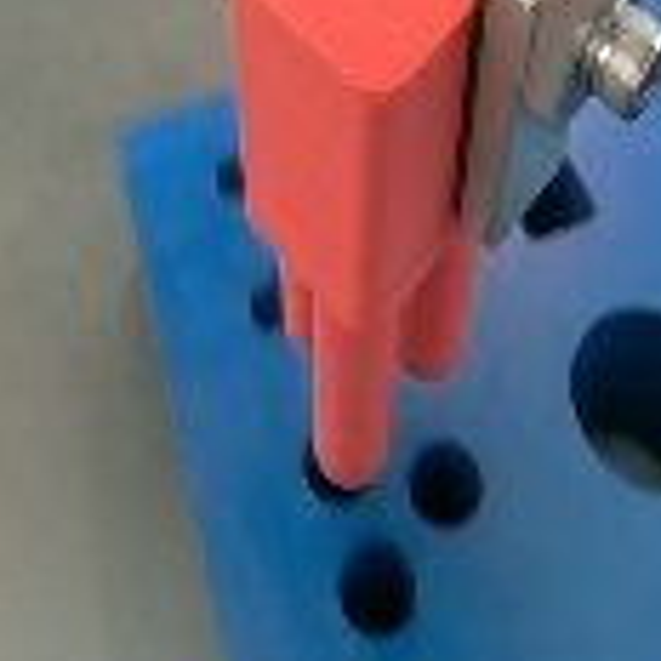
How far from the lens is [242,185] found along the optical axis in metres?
0.279

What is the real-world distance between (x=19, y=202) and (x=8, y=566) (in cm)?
11.0

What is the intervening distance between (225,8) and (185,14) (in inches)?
0.68

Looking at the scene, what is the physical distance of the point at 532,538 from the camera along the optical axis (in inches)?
8.51

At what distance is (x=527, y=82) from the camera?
112 millimetres

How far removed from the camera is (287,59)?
0.359ft

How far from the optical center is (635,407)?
0.272 m

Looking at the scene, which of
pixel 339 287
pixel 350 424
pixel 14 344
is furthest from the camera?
pixel 14 344

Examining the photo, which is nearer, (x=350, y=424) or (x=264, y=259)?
(x=350, y=424)

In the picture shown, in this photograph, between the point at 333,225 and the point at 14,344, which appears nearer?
the point at 333,225

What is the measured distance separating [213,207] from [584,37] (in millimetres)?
170

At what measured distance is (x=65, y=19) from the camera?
37.5cm

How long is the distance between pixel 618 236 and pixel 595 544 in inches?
2.92

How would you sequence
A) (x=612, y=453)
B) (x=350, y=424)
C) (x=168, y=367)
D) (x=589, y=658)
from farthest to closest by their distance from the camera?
(x=612, y=453), (x=168, y=367), (x=589, y=658), (x=350, y=424)

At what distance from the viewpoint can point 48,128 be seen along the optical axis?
347 mm

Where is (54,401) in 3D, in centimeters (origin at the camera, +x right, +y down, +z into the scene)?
(-9.1, 1.7, 29.3)

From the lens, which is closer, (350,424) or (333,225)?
(333,225)

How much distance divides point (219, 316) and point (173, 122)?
0.059m

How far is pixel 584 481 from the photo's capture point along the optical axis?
222mm

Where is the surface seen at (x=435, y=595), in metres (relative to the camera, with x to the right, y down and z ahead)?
(0.024, 0.046, 0.210)

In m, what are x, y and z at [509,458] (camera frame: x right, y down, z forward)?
(0.045, 0.024, 0.225)

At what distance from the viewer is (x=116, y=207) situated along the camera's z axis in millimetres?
329

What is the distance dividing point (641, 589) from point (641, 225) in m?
0.085
